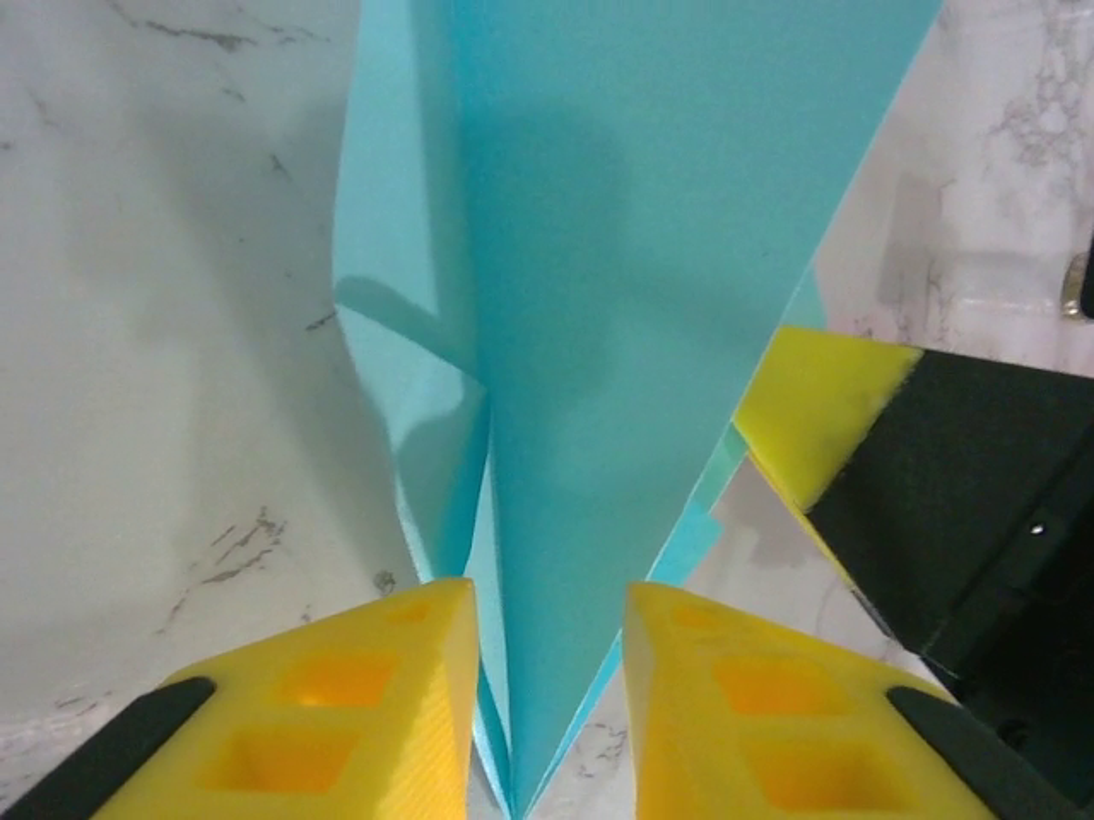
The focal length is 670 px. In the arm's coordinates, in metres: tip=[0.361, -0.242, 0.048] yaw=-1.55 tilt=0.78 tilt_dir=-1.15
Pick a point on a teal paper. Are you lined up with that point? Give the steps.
Teal paper: at (590, 188)
Spot straight below the gripper: (425, 540)
Error right in the picture: about 0.016 m
Error up in the picture: about 0.060 m
Picture right, in the arm's axes = (cos(yaw), sin(yaw)) = (cos(-1.55), sin(-1.55)) = (0.021, -1.000)
Picture up, in the arm's axes = (-sin(yaw), cos(yaw)) = (1.000, 0.021)
Move = error right * picture right + error up * picture up = 0.016 * (0.021, -1.000) + 0.060 * (1.000, 0.021) = (0.060, -0.015) m
Goal = tip + move = (0.361, -0.242) + (0.060, -0.015) = (0.421, -0.257) m
Length of the move = sqrt(0.060^2 + (-0.015)^2) = 0.062 m
Lined up (within 0.02 m)? 0.062 >= 0.02, so no
